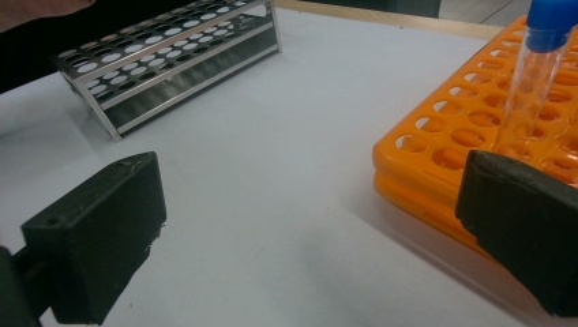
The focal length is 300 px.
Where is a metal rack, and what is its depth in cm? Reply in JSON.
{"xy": [132, 71], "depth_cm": 32.4}
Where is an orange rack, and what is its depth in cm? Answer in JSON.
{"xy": [450, 126], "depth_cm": 17.9}
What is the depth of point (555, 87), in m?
0.192
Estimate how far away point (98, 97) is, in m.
0.295
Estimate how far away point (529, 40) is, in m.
0.116
